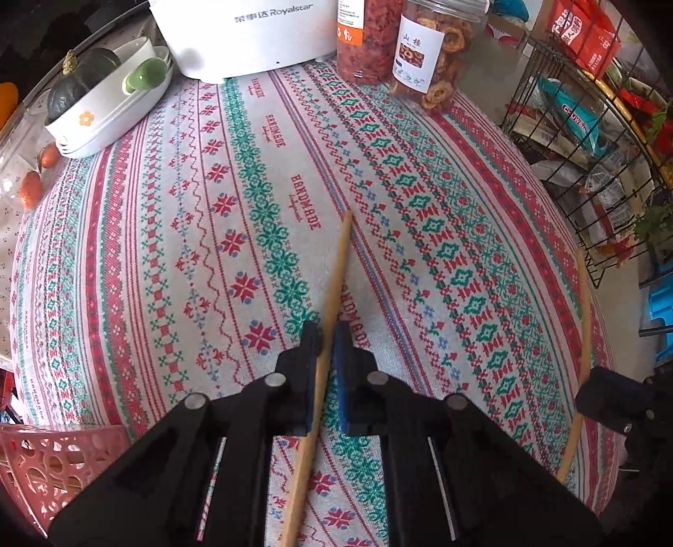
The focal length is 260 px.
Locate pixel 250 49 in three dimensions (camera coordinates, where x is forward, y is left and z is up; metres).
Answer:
(0.162, 0.065, 0.189)

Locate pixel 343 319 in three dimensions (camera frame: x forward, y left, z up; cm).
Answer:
(12.9, -0.9, -2.8)

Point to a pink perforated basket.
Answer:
[46,463]

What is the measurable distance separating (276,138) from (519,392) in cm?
23.6

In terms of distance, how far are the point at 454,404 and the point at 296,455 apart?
85mm

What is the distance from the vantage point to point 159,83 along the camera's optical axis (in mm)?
146

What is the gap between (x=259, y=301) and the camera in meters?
0.133

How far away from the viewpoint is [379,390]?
74 mm

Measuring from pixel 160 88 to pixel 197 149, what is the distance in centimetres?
11.9

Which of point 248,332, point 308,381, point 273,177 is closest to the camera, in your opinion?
point 308,381

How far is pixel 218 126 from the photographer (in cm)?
17.8

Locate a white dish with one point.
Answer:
(105,114)

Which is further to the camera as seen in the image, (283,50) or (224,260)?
(283,50)

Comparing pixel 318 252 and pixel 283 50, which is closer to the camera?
pixel 318 252

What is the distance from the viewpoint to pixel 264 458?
5.2cm

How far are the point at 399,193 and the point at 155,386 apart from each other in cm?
18.9

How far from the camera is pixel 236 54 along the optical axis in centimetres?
16.5

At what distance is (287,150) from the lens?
6.58 inches

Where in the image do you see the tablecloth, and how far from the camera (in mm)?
(168,253), 143 mm

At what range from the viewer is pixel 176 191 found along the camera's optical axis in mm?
159
